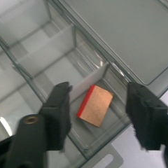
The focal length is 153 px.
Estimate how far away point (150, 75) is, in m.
0.163
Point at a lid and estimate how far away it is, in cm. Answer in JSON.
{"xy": [133, 38], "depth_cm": 17.8}
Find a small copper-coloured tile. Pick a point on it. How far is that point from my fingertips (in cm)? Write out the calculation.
Where the fingertips would meet: at (97, 92), depth ≈ 11.2 cm
Small copper-coloured tile: at (96, 105), depth ≈ 14.5 cm
Ahead = object depth - fingertip depth = 14.5 - 11.2 = 3.3 cm
Right of the fingertips ≈ 0.2 cm
Down from the fingertips ≈ 1.4 cm
Straight-line distance = √(ahead² + right² + down²) = √(3.3² + 0.2² + 1.4²) = 3.6 cm
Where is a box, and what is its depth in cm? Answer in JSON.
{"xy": [43, 52], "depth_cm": 14.2}
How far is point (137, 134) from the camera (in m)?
0.084
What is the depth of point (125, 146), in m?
0.152
